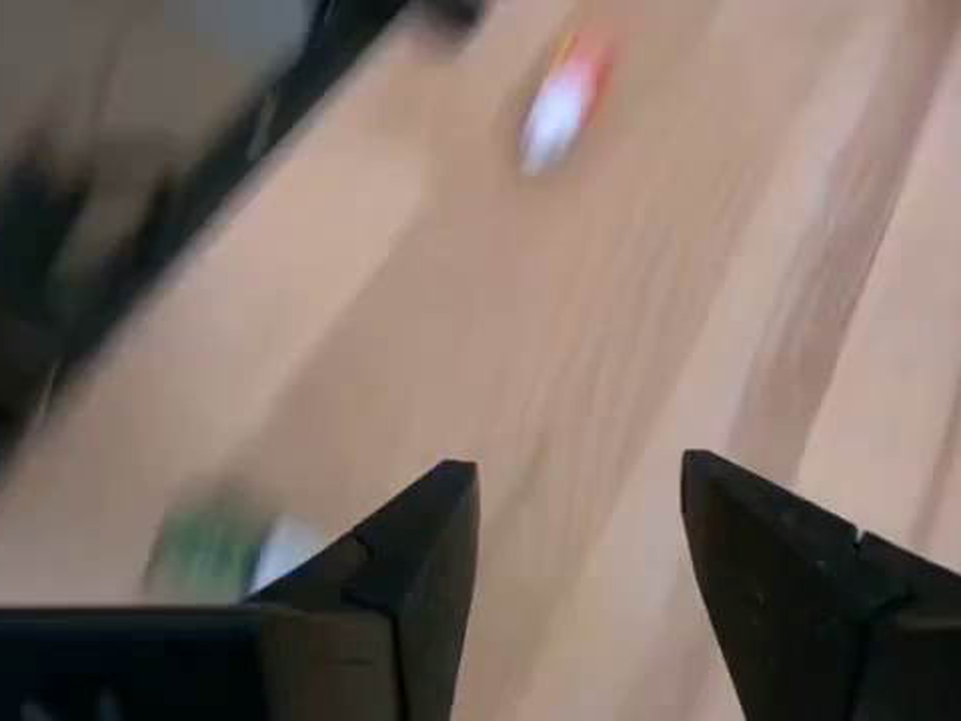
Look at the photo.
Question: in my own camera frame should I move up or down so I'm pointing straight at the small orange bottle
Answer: up

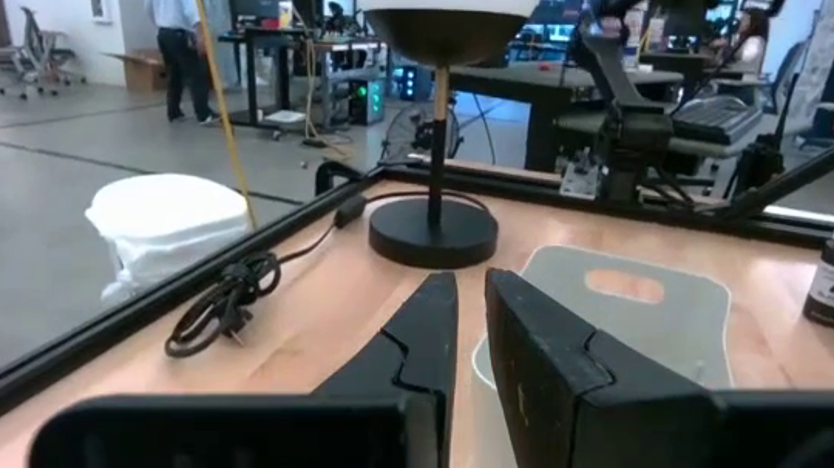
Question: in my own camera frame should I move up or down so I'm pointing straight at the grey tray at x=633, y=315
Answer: down

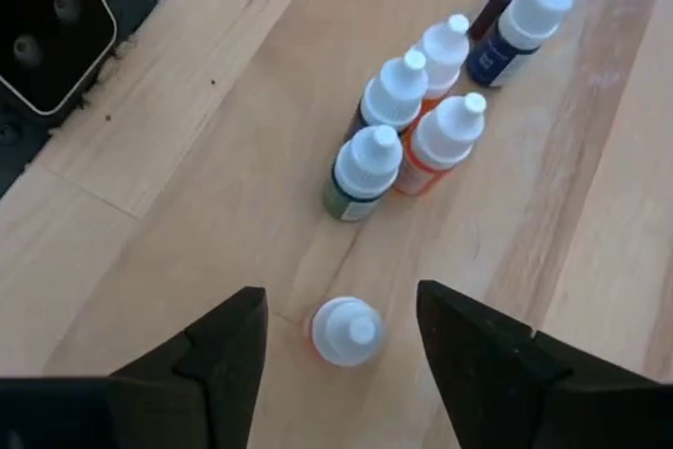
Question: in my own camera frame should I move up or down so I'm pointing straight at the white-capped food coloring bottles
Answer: up

